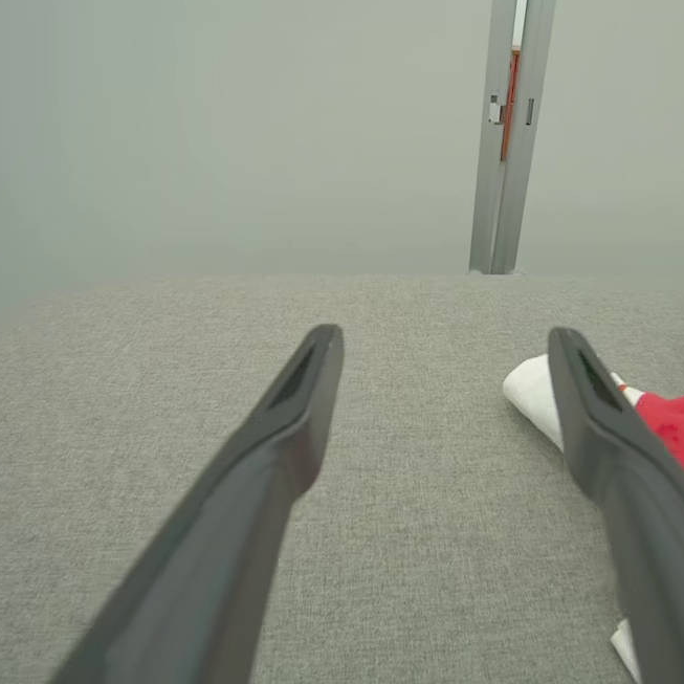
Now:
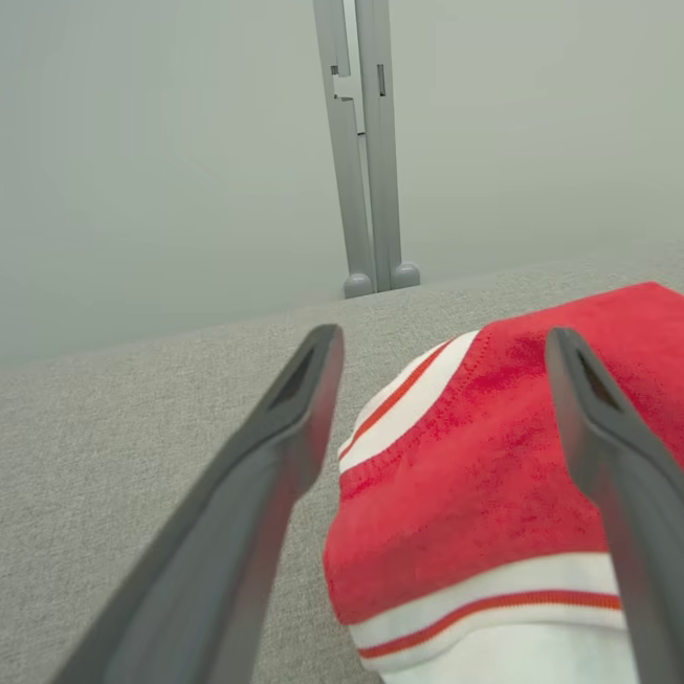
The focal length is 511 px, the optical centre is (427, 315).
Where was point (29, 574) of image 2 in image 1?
[269, 374]
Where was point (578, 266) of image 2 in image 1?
[673, 281]
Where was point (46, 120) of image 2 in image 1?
[270, 108]
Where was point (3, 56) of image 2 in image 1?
[253, 55]
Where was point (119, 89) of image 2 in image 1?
[328, 92]
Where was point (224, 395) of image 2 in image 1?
[390, 308]
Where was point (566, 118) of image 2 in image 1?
out of view
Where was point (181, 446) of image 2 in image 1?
[362, 330]
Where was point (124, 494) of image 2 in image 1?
hidden
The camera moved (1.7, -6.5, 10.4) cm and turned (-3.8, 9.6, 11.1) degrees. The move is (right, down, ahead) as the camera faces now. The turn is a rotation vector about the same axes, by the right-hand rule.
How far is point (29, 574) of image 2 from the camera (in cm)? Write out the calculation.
In image 1: (269, 374)
Lens distortion: too large to triangulate
Depth by eye ≈ 20.0 cm
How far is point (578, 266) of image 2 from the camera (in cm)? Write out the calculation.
In image 1: (673, 281)
Lens distortion: small
Corrected for the turn = (673, 281) rotated by (3.8, -9.6, -11.1) degrees = (563, 214)
Disparity in y = 214 - 266 = -52 px
Pixels from centre = 214 - 315 = -101 px
Depth = (focal length * move down - pixels from centre * move ahead) / disparity = (511 * (-6.5) - (-101) * 10.4) / (-52) = (-3321.5 - (-1050.4)) / (-52) = -2271.1 / (-52) = 43.7 cm
